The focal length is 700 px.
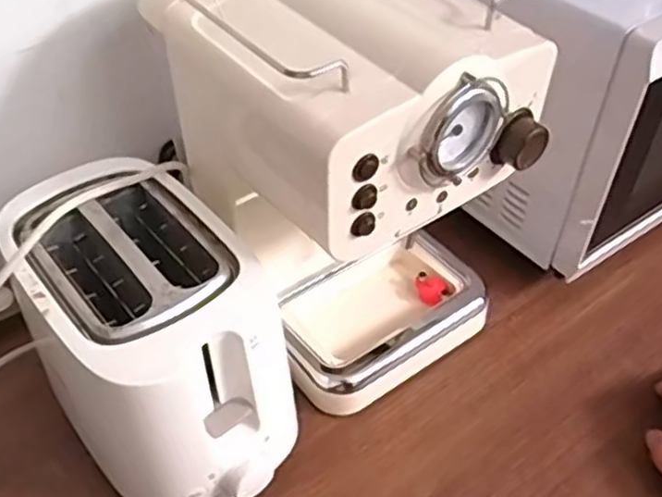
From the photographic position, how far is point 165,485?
484mm

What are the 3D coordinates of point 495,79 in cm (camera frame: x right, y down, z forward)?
(10.0, -10.3, 43.2)

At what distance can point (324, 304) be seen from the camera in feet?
2.282

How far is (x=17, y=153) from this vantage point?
62.2 centimetres

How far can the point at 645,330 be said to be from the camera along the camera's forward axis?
0.662 meters

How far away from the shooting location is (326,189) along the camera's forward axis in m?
0.411

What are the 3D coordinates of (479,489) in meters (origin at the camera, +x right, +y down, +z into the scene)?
(0.116, 0.188, 0.541)

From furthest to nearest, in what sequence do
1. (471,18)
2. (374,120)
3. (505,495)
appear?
(505,495)
(471,18)
(374,120)

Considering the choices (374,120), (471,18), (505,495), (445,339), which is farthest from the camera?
(445,339)

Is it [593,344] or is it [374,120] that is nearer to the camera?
[374,120]

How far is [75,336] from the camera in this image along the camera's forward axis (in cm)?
42.1

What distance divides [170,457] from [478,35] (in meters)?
0.351

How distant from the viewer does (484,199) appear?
0.700 m

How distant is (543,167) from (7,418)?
1.681 ft

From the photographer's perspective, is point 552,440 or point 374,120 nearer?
point 374,120

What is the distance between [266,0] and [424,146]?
0.160 meters

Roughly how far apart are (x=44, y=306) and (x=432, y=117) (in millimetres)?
268

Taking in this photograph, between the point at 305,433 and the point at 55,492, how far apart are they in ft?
0.661

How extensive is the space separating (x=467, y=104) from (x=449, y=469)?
0.950ft

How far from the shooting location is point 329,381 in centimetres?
57.4

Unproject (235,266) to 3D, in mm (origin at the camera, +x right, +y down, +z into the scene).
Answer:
(-65, 12, 469)

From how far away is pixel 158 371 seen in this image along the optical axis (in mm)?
414

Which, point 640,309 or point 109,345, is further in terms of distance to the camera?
point 640,309
